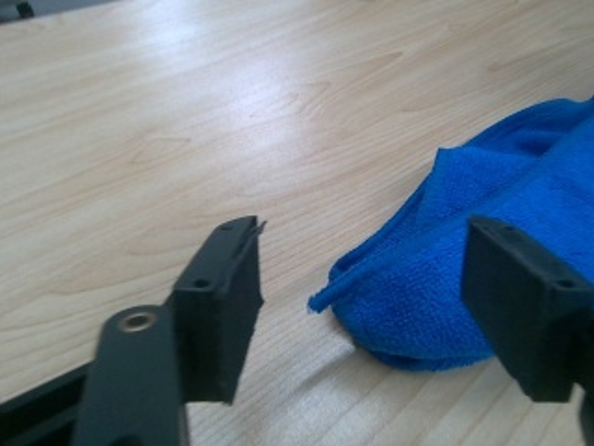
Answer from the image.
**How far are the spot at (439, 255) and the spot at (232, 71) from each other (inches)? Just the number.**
7.9

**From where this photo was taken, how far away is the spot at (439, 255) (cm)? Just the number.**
11.6

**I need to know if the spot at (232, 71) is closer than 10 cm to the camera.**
no

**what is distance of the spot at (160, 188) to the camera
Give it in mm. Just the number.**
193

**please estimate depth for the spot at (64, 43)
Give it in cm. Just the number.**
27.9

